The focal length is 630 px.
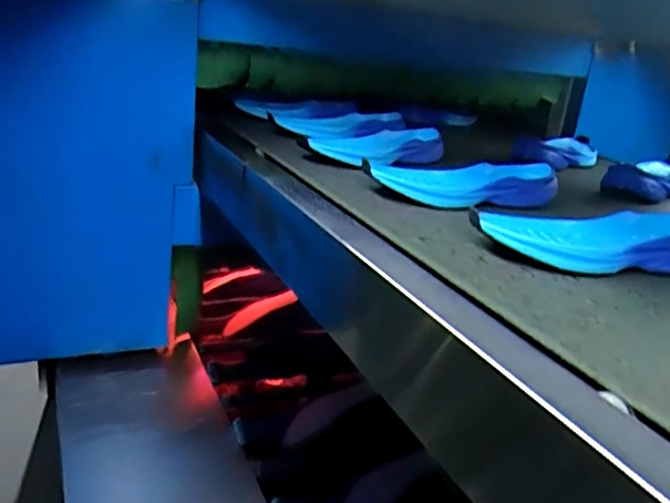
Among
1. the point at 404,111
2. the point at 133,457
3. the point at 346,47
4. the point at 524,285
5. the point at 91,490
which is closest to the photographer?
the point at 524,285

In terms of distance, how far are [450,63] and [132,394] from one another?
33.22 inches

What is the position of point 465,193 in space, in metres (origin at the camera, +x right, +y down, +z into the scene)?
(0.155, -0.069, 0.745)

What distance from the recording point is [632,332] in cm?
45.5

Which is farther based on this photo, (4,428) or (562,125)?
(562,125)

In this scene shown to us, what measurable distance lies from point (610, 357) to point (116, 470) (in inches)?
26.36

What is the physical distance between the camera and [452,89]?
1294 millimetres

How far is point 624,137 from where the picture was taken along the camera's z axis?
1.39 m

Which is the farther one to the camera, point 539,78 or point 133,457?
point 539,78

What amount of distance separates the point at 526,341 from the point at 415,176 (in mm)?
359

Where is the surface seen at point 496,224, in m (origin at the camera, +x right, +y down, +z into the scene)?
(0.151, -0.025, 0.587)

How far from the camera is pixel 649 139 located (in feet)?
4.61

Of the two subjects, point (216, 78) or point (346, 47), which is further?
point (346, 47)

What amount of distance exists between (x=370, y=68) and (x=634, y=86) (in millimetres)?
577

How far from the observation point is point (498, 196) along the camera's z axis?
2.475 feet

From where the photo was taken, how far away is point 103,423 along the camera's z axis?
891 mm

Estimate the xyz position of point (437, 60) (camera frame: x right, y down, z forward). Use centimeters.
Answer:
(20.1, -37.2, 122.5)

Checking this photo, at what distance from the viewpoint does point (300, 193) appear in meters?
0.68

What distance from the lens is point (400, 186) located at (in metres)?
0.73

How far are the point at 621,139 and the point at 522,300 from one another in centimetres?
106.5

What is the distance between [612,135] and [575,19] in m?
0.29

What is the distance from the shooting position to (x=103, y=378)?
0.97m

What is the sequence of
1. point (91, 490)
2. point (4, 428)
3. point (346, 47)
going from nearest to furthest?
1. point (91, 490)
2. point (4, 428)
3. point (346, 47)
